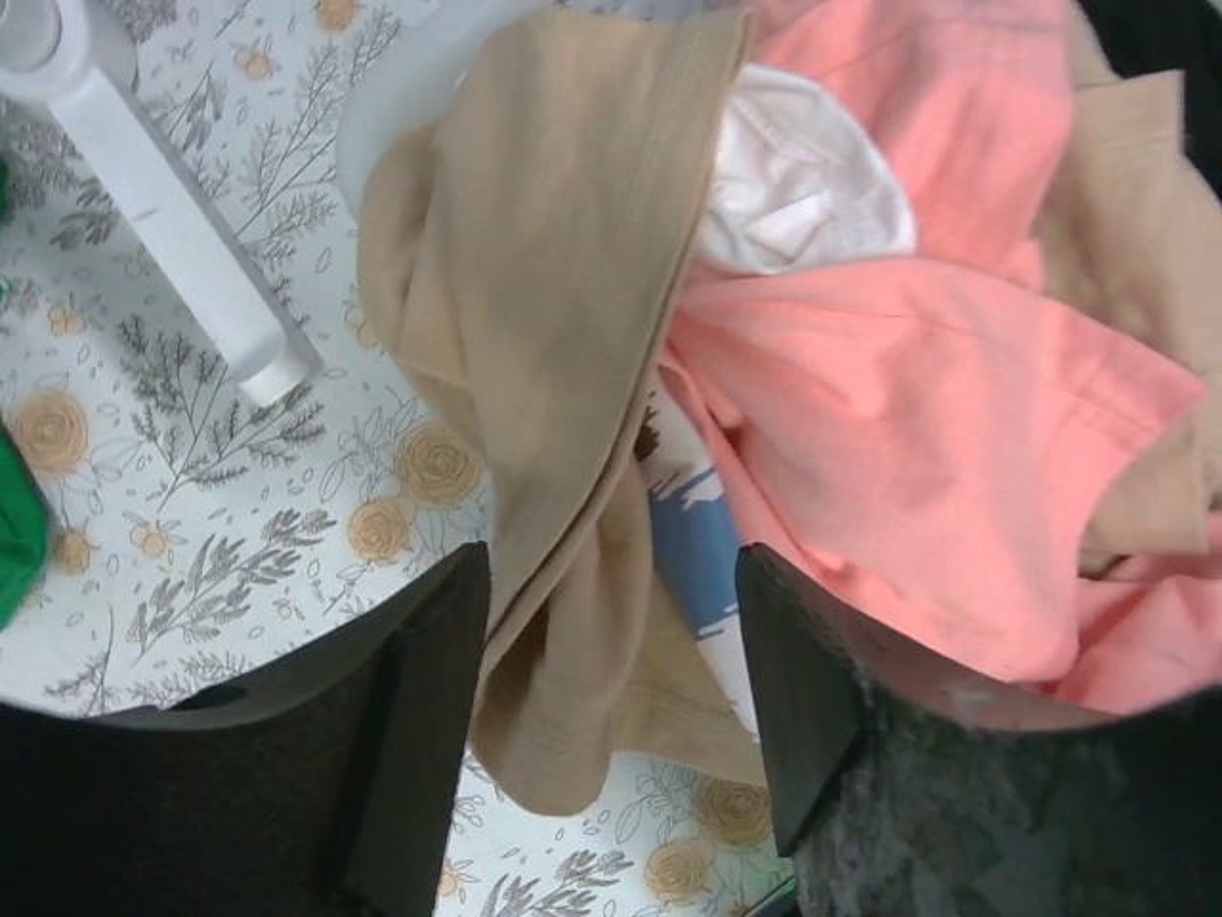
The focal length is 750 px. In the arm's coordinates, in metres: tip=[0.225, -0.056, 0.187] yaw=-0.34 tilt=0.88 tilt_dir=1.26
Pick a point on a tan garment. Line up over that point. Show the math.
Tan garment: at (533, 287)
Spot straight below the gripper: (624, 538)
Error right in the picture ≈ -0.022 m
Error up in the picture ≈ 0.064 m
Picture right, in the arm's axes = (cos(yaw), sin(yaw)) = (cos(-0.34), sin(-0.34)) = (0.943, -0.333)
Picture up, in the arm's axes = (-sin(yaw), cos(yaw)) = (0.333, 0.943)
Move = error right × picture right + error up × picture up = -0.022 × (0.943, -0.333) + 0.064 × (0.333, 0.943) = (0.001, 0.068) m
Goal = tip + move = (0.225, -0.056) + (0.001, 0.068) = (0.226, 0.012) m
Length of the move = √(0.001² + 0.068²) = 0.068 m
Lined up to begin with (within 0.02 m)? 0.068 ≥ 0.02, so no
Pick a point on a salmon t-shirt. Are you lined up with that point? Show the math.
Salmon t-shirt: at (917, 440)
Spot straight below the gripper: (624, 538)
Error right in the picture ≈ 0.076 m
Error up in the picture ≈ 0.026 m
Picture right, in the arm's axes = (cos(yaw), sin(yaw)) = (cos(-0.34), sin(-0.34)) = (0.943, -0.333)
Picture up, in the arm's axes = (-sin(yaw), cos(yaw)) = (0.333, 0.943)
Move = error right × picture right + error up × picture up = 0.076 × (0.943, -0.333) + 0.026 × (0.333, 0.943) = (0.080, -0.001) m
Goal = tip + move = (0.225, -0.056) + (0.080, -0.001) = (0.305, -0.057) m
Length of the move = √(0.080² + (-0.001)²) = 0.080 m
Lined up (within 0.02 m)? 0.080 ≥ 0.02, so no
